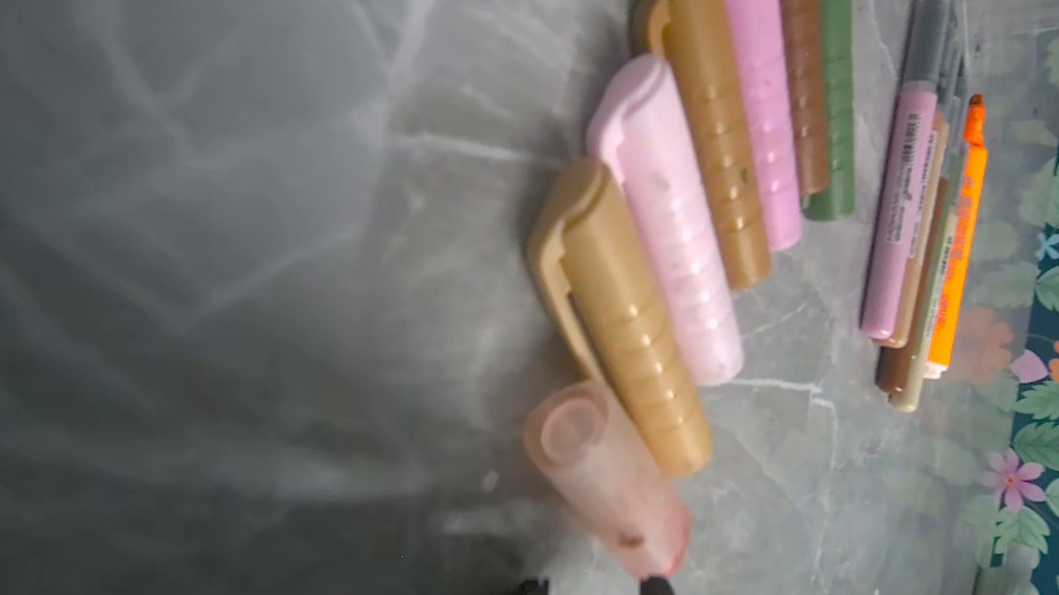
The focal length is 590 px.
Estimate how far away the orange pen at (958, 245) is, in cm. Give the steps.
True size: about 12.1 cm
Endpoints: (938, 375), (983, 98)
Size in the image = sqrt((983 - 938)^2 + (375 - 98)^2) = 281 px
Distance = focal length * true size / size in the image = 590 * 12.1 / 281 = 25.4 cm
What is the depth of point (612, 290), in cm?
8.7
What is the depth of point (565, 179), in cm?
8.5
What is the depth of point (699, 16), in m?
0.10
